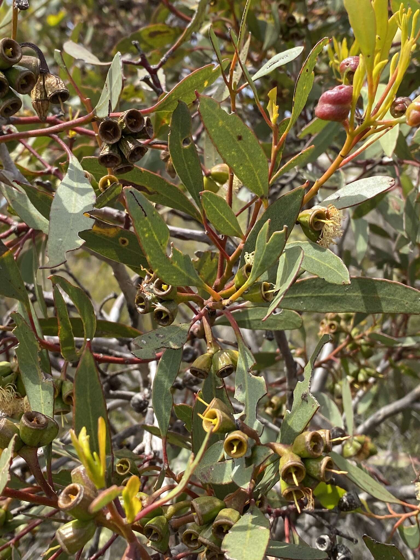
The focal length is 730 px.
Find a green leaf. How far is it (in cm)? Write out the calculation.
Pixel: (69, 214)
Opposite edges: (55, 266), (80, 165)
Apparent size = √((80 − 55)² + (266 − 165)²) = 104 px
Physical size ≈ 4.3 cm
Depth = focal length × physical size / apparent size = 730 × 4.3 / 104 = 30.2 cm
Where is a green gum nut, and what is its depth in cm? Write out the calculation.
Pixel: (75, 534)
Opposite edges: (59, 544), (94, 523)
Apparent size = √((94 − 59)² + (544 − 523)²) = 41 px
Physical size ≈ 1.3 cm
Depth = focal length × physical size / apparent size = 730 × 1.3 / 41 = 23.1 cm
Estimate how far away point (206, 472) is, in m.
0.269
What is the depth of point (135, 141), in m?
0.300
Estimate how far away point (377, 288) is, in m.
0.309
